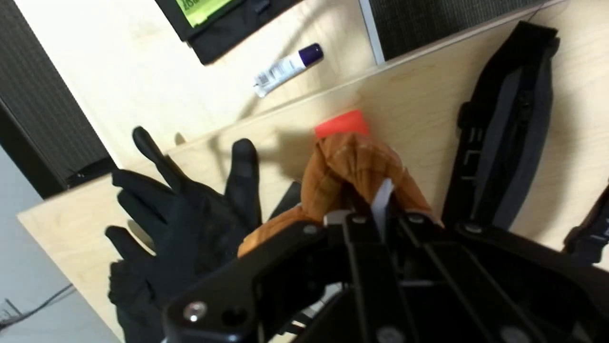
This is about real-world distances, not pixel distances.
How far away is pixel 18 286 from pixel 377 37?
126.0cm

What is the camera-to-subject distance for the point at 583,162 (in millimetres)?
304

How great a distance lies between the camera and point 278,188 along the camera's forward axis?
34.3 cm

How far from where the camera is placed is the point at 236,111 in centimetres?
39.0

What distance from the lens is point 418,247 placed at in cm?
11.5

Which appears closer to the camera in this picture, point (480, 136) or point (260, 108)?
point (480, 136)

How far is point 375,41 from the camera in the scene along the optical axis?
0.35 m

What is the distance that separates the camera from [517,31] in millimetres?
251

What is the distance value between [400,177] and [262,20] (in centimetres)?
25.8

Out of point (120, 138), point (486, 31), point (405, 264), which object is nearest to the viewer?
point (405, 264)

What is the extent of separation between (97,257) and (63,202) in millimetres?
72

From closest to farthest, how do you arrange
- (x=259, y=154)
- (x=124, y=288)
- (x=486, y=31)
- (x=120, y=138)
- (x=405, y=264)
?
(x=405, y=264) < (x=486, y=31) < (x=259, y=154) < (x=124, y=288) < (x=120, y=138)

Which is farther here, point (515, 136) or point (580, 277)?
point (515, 136)

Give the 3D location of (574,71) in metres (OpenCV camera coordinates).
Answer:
(0.211, -0.079, 0.274)

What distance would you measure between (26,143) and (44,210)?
1.05 meters

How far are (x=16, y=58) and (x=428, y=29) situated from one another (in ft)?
4.07

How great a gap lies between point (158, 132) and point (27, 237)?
1032 mm

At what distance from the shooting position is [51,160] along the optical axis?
120.8 cm

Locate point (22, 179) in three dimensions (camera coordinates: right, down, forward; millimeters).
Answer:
(-928, 22, 1141)

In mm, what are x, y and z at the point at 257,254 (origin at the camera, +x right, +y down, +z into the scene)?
(-15, 25, 107)

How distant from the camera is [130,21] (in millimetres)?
363

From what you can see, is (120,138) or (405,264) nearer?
(405,264)

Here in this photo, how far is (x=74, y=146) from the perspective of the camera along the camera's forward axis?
1.18 metres
